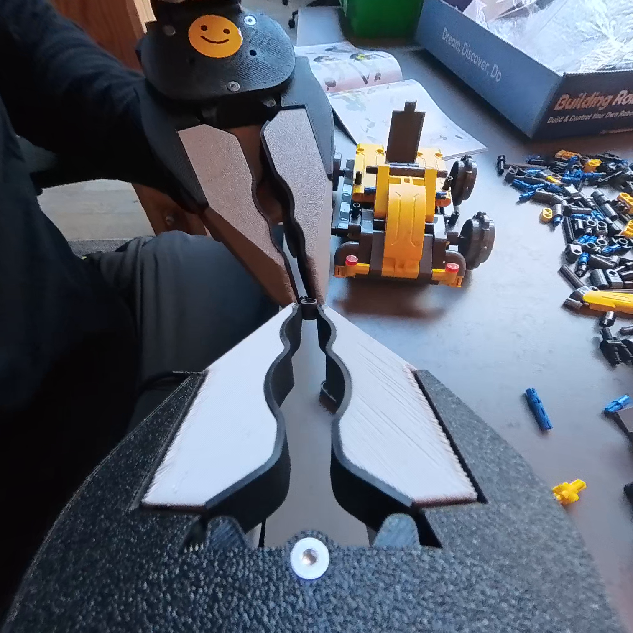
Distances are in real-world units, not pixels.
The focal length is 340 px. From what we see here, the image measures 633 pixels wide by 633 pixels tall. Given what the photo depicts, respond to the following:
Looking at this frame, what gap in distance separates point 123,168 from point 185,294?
0.122 metres

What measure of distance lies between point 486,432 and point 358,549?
0.043 m

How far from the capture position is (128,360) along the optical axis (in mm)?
277

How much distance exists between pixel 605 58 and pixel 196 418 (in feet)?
1.784

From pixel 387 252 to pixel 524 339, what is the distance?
0.354 ft

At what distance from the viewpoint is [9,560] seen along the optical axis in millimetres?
188

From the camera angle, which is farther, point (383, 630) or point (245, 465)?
point (245, 465)

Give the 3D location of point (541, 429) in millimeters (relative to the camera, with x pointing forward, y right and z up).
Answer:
(183, 124, -64)

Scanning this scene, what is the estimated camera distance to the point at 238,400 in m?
0.085

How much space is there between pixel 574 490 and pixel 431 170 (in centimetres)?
20.5

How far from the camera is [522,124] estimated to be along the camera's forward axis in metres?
0.383

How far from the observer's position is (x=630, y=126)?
0.392 metres

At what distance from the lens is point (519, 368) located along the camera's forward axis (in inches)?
8.23

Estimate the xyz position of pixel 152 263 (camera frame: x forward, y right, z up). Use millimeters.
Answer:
(364, -175, 54)

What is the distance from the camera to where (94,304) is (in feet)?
0.852

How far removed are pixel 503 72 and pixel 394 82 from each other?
0.405 feet

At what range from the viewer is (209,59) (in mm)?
172

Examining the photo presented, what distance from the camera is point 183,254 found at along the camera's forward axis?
0.374m

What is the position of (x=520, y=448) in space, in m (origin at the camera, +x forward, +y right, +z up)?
(0.177, 0.110, -0.072)
